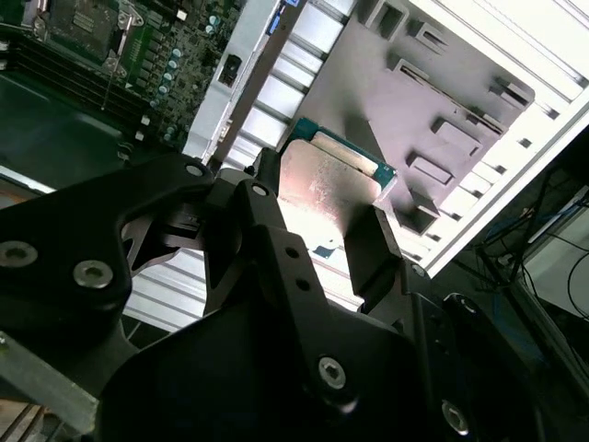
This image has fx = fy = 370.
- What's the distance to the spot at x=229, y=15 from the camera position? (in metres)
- 0.348 metres
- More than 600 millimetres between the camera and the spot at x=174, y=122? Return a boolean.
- False
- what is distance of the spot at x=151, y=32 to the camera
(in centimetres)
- 35.8 centimetres
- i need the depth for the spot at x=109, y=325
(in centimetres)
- 6.6 centimetres
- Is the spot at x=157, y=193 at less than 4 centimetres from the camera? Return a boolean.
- False
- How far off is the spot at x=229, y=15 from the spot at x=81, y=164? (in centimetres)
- 19.8 centimetres
